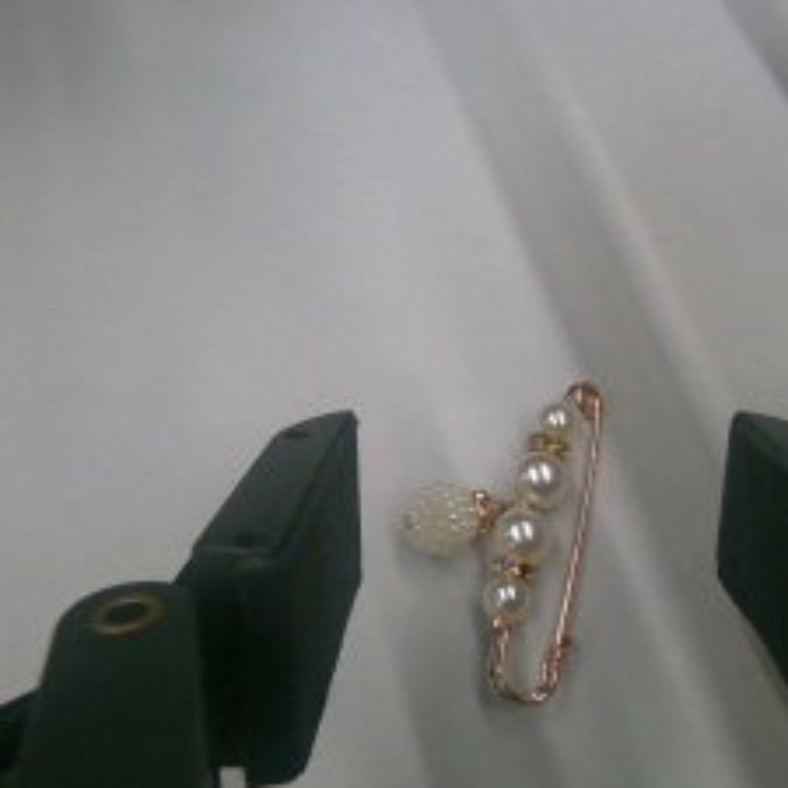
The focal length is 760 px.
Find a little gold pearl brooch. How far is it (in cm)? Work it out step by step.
Position in the image: (453, 516)
Opposite edges: (404, 517), (583, 547)
Size in the image = sqrt((583 - 404)^2 + (547 - 517)^2) = 181 px
True size: about 3.1 cm
Depth = focal length * true size / size in the image = 760 * 3.1 / 181 = 13.0 cm
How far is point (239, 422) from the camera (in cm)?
14.1
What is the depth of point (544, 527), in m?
0.129
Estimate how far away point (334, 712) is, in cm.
12.0
